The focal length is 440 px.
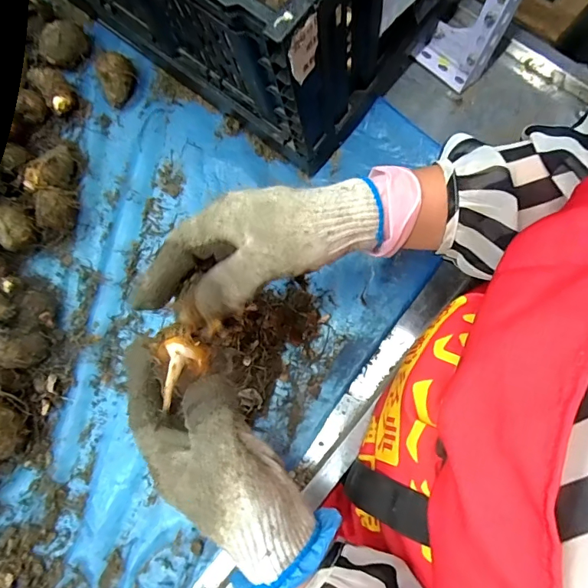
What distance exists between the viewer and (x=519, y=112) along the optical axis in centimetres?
49.3

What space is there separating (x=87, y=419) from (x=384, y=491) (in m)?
0.297

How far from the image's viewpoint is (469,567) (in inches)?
7.66

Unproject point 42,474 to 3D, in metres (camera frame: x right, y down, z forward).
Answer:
(-0.243, 0.174, 0.426)

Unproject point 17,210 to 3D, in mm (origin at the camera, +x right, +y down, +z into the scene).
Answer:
(-285, -86, 455)

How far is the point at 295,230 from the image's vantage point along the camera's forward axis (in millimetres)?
278

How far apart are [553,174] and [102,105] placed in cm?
47.1

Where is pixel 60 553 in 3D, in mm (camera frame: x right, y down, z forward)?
(-219, 243, 413)

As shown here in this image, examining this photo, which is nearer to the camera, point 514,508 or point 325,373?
point 514,508

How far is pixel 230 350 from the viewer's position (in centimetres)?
42.1

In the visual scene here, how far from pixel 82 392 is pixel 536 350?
410mm

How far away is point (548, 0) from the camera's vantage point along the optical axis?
127.5cm

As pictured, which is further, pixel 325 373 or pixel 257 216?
pixel 325 373

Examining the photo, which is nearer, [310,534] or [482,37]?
[310,534]

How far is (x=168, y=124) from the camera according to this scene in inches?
20.30

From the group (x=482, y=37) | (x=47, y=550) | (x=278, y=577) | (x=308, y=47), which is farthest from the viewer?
(x=482, y=37)

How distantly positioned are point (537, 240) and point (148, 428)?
26.1 cm

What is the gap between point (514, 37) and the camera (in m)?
0.506

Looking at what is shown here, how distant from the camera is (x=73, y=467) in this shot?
1.409 feet

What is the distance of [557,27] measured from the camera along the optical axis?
1.316 meters

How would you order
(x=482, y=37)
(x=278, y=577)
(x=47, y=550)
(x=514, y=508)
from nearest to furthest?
(x=514, y=508) → (x=278, y=577) → (x=47, y=550) → (x=482, y=37)

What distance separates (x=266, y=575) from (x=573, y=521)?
0.177 meters

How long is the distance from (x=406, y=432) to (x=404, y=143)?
0.320 meters
